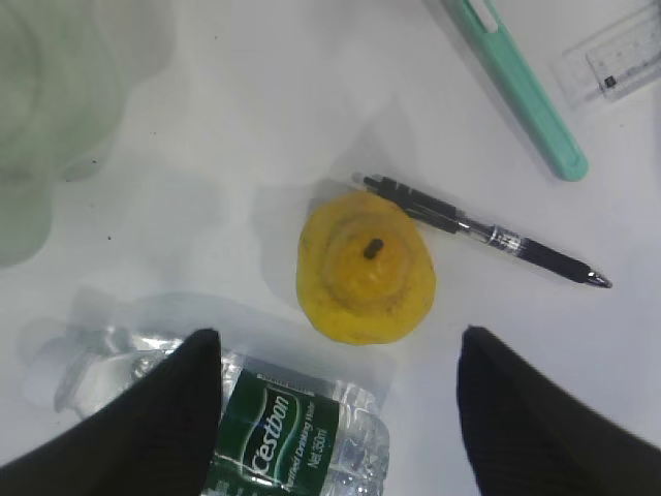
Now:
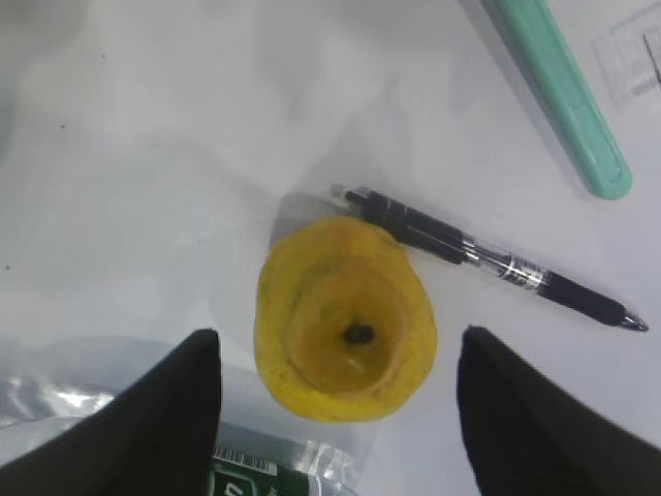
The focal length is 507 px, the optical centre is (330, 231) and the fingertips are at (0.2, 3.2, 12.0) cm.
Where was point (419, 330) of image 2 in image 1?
[420, 267]
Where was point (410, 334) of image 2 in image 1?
[413, 267]
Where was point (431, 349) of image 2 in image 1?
[430, 287]
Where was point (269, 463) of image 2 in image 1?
[307, 389]
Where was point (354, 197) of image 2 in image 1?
[370, 181]
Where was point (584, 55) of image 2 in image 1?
[543, 72]
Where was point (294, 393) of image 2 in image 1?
[328, 314]
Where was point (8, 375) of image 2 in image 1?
[105, 324]
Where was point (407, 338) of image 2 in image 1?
[411, 270]
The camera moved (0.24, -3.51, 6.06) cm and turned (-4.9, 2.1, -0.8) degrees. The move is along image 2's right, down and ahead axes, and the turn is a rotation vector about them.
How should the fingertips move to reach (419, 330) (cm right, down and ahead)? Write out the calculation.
In image 1: (420, 267)
Lens distortion: small
Corrected for the turn = (420, 267) rotated by (4.9, -2.1, 0.8) degrees = (401, 225)
Shift in y = 225 - 330 = -105 px
Pixels from centre = 225 - 231 = -6 px
Depth = (focal length · move down - pixels from centre · move ahead) / shift = (507 · (-3.51) - (-6) · 6.06) / (-105) = (-1779.57 - (-36.36)) / (-105) = -1743.21 / (-105) = 16.6 cm
Right of the camera = (x - centre x) · depth / focal length = (419 - 330) · 16.6 / 507 = 2.9 cm
Down from the camera = (y - centre y) · depth / focal length = (330 - 231) · 16.6 / 507 = 3.2 cm
Offset = (right, down, depth) - fingertips = (2.9, 3.2, 16.6) - (0.2, 3.2, 12.0) = (2.7, 0.0, 4.6) cm
Would the fingertips close on that exact spot? no
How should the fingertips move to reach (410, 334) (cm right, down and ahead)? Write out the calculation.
In image 1: (413, 267)
Lens distortion: small
Corrected for the turn = (413, 267) rotated by (4.9, -2.1, 0.8) degrees = (394, 225)
Shift in y = 225 - 334 = -109 px
Pixels from centre = 225 - 231 = -6 px
Depth = (focal length · move down - pixels from centre · move ahead) / shift = (507 · (-3.51) - (-6) · 6.06) / (-109) = (-1779.57 - (-36.36)) / (-109) = -1743.21 / (-109) = 16.0 cm
Right of the camera = (x - centre x) · depth / focal length = (410 - 330) · 16.0 / 507 = 2.5 cm
Down from the camera = (y - centre y) · depth / focal length = (334 - 231) · 16.0 / 507 = 3.3 cm
Offset = (right, down, depth) - fingertips = (2.5, 3.3, 16.0) - (0.2, 3.2, 12.0) = (2.3, 0.1, 4.0) cm
Would the fingertips close on that exact spot? no
